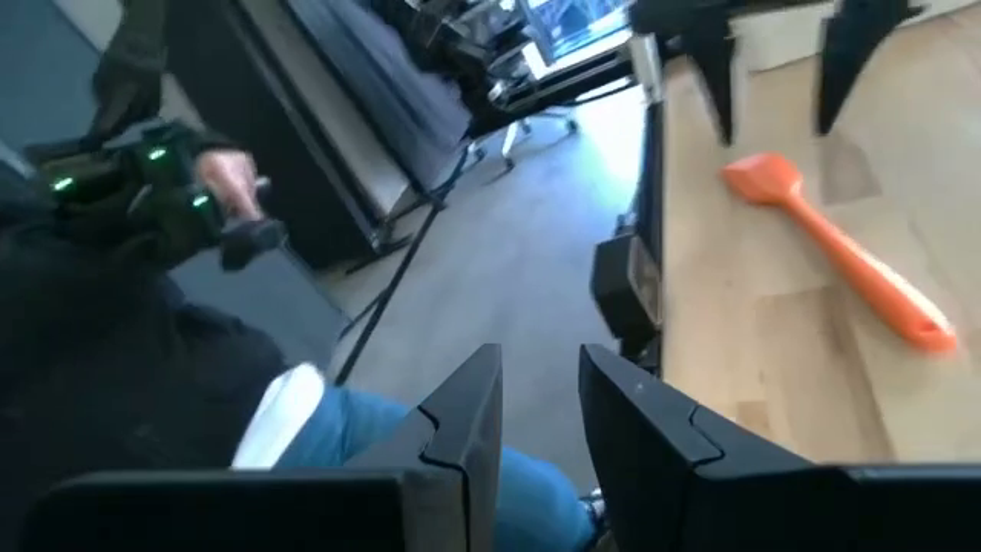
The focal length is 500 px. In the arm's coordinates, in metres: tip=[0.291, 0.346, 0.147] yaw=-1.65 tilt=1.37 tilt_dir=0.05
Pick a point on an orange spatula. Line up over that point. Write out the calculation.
Orange spatula: pixel (764, 178)
Going straight down, the gripper lands: below the picture
Offset right in the picture ≈ 0.120 m
Offset up in the picture ≈ 0.248 m
Picture right, in the arm's axes = (cos(yaw), sin(yaw)) = (cos(-1.65), sin(-1.65)) = (-0.079, -0.997)
Picture up, in the arm's axes = (-sin(yaw), cos(yaw)) = (0.997, -0.079)
Move = offset right * picture right + offset up * picture up = 0.120 * (-0.079, -0.997) + 0.248 * (0.997, -0.079) = (0.238, -0.139) m
Target = tip + move = (0.291, 0.346) + (0.238, -0.139) = (0.529, 0.207) m
Distance to move = sqrt(0.238^2 + (-0.139)^2) = 0.276 m
Lined up before moving (within 0.02 m)? 0.276 >= 0.02, so no
